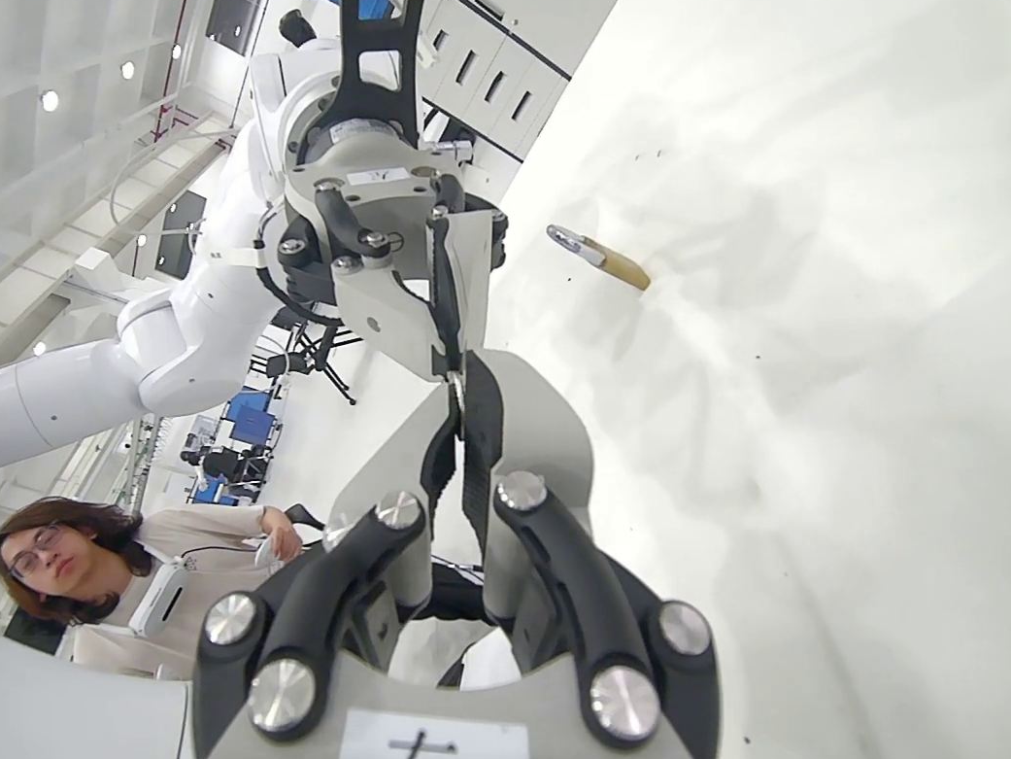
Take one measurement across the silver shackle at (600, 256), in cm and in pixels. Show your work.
Actual span ≈ 6.9 cm
Edges: (547, 227), (649, 283)
Span in pixels = sqrt((649 - 547)^2 + (283 - 227)^2) = 116 px
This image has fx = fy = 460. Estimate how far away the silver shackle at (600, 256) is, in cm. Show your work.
Depth = focal length * actual span / span in pixels = 460 * 6.9 / 116 = 27.4 cm
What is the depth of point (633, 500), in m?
0.237
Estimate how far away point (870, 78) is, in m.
0.182
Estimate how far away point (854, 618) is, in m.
0.139
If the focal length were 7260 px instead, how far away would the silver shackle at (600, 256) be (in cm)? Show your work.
Depth = focal length * actual span / span in pixels = 7260 * 6.9 / 116 = 431.8 cm
